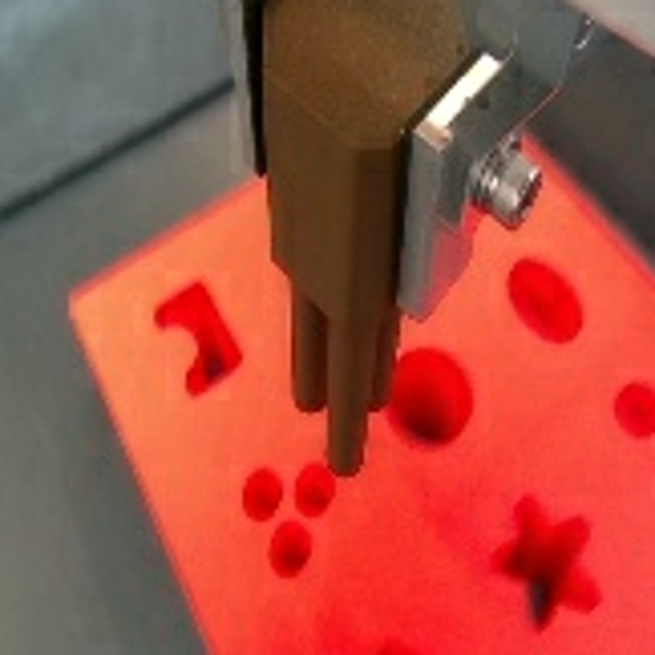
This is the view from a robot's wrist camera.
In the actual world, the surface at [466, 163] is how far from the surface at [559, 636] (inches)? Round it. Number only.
6
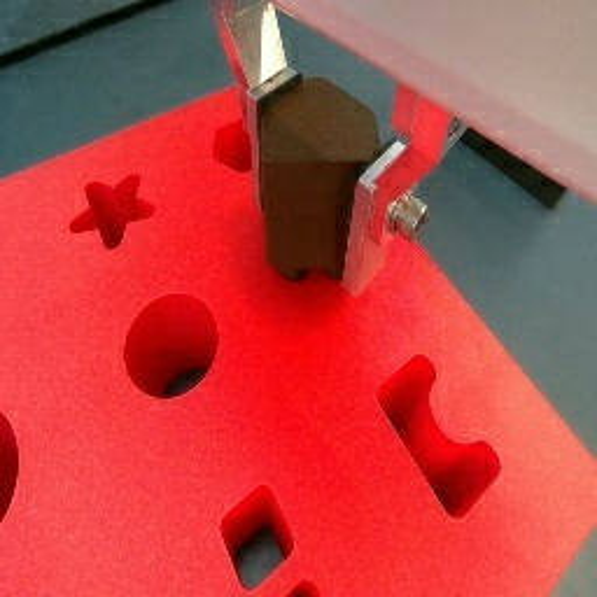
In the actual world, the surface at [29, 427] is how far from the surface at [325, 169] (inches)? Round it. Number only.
5
